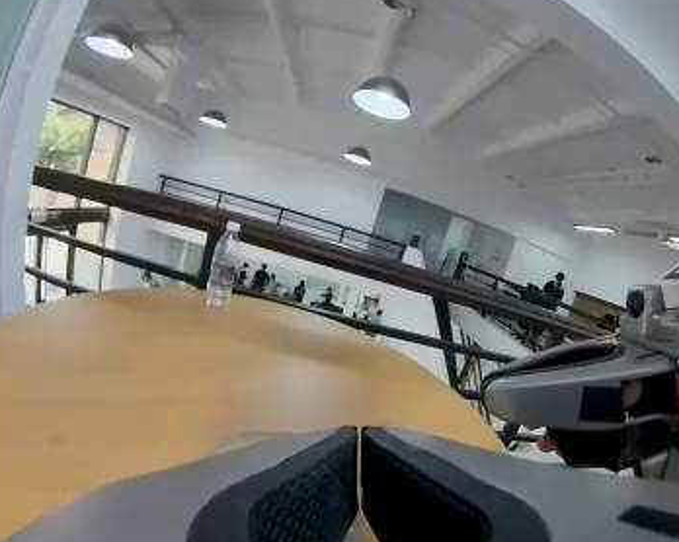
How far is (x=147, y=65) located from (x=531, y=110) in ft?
18.64

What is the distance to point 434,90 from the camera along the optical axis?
4440mm

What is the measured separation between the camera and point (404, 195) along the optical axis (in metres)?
6.26

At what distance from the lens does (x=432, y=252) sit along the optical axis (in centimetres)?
641.2

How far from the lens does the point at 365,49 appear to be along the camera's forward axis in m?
3.82

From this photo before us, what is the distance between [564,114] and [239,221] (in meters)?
4.87

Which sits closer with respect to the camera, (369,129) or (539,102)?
(539,102)

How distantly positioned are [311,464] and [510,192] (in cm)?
746.3

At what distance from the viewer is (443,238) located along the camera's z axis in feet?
20.85

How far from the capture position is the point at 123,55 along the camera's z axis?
7.939ft

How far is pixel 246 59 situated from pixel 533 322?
232.02 inches

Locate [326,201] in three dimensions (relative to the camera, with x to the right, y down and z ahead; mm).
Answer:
(-286, -1534, 6425)

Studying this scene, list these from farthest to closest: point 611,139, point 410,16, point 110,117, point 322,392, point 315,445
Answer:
point 110,117 > point 611,139 > point 410,16 > point 322,392 > point 315,445

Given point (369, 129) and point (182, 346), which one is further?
point (369, 129)

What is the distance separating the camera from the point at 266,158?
6.33 m

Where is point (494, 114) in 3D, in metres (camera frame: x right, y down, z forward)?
(2.613, -2.724, 4.336)

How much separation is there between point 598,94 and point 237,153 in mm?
6647

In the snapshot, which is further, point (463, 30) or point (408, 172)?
point (408, 172)

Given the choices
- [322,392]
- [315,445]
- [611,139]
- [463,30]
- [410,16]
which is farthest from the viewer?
[611,139]

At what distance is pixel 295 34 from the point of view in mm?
3821

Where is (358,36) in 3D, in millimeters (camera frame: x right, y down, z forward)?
(219, -3326, 3542)

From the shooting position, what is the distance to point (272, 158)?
20.738ft

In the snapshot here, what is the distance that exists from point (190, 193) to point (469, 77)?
6176mm
